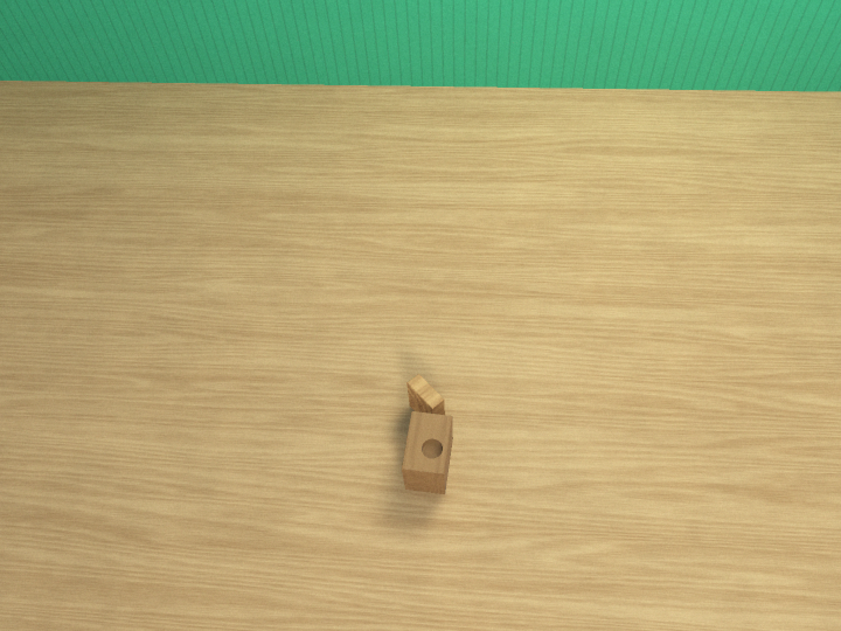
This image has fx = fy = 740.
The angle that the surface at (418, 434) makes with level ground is 0°.
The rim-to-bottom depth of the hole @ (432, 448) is 1.0 cm.
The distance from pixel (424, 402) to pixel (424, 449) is 5.3 cm.
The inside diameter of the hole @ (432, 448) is 2.2 cm.
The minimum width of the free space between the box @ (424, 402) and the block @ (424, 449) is 0.6 cm.
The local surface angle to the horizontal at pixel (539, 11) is 90°.
